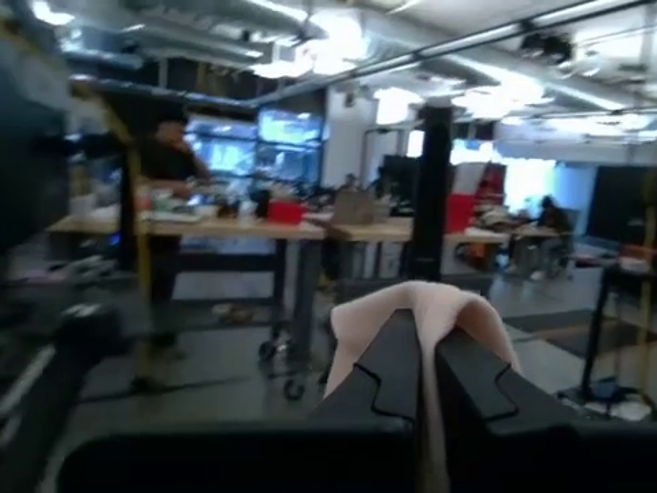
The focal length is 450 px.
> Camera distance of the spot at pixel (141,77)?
540.6 cm.
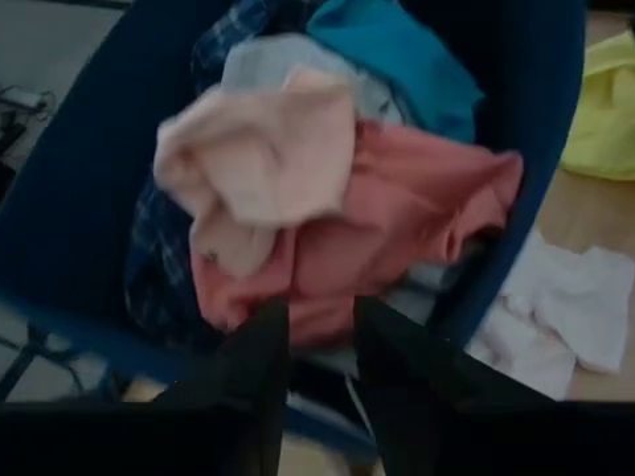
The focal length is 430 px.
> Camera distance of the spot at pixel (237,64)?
28.9 cm.
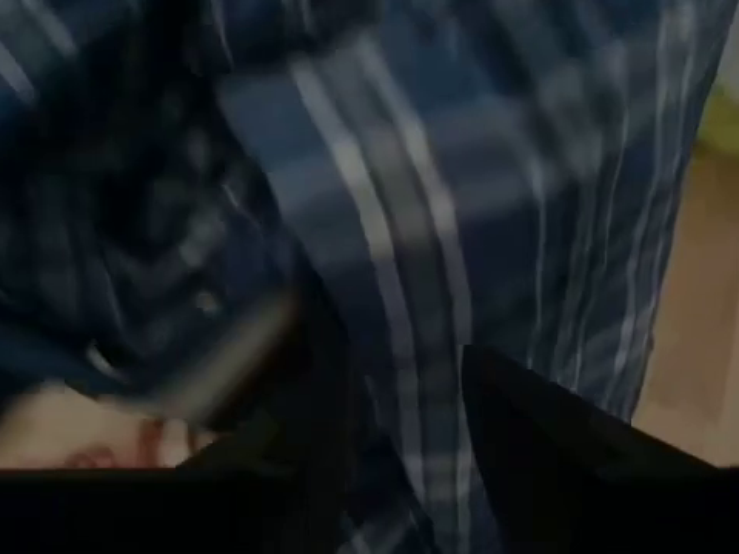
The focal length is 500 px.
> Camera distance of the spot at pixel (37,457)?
36.3 cm.
